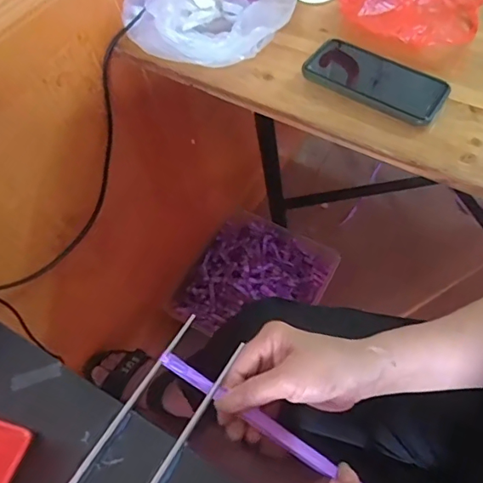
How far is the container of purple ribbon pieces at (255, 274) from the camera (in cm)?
107.9
